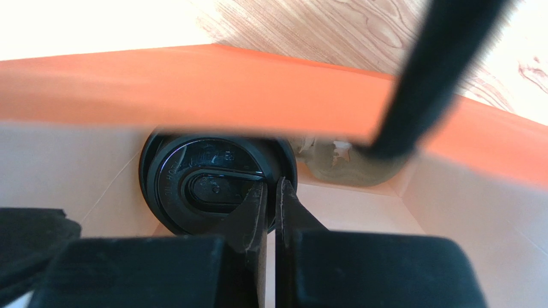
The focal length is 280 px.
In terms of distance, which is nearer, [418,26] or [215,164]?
[215,164]

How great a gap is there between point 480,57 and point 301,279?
33.6 cm

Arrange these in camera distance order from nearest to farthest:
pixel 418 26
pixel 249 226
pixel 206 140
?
pixel 249 226 → pixel 206 140 → pixel 418 26

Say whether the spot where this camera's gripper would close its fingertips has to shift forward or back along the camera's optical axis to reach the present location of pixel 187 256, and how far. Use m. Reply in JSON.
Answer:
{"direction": "back", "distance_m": 0.117}

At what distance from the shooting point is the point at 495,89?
285 millimetres

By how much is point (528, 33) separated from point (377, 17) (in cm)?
14.7

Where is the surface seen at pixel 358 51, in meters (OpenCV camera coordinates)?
(0.088, -0.101, 0.274)

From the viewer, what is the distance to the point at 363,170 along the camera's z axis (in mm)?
303

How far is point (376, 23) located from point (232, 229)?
0.259 metres

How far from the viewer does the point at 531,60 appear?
27.3 cm

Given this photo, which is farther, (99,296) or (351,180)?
(351,180)

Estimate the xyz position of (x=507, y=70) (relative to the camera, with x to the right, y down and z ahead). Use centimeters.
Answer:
(24.1, -8.4, 27.8)

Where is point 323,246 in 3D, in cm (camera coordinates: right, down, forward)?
(0.6, 1.1, 3.3)

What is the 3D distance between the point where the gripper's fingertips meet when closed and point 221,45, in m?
0.180

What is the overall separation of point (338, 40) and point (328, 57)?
1.8cm

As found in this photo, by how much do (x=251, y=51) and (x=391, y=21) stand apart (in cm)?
13.7

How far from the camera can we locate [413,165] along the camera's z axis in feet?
1.026

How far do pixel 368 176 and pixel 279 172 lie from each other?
193 mm

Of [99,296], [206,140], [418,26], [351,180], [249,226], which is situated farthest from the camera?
[351,180]

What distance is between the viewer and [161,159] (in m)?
0.139

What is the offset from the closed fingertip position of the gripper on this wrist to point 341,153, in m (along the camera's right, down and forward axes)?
(0.076, -0.017, 0.147)

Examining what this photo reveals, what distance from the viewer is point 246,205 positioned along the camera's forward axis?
0.104 m

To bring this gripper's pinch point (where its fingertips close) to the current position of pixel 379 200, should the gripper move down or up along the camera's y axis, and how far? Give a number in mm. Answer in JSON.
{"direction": "down", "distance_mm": 38}

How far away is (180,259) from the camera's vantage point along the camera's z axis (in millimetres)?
32

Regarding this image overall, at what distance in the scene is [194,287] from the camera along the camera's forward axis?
0.031 metres

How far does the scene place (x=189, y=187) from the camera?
5.77 inches

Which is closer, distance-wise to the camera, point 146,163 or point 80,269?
point 80,269
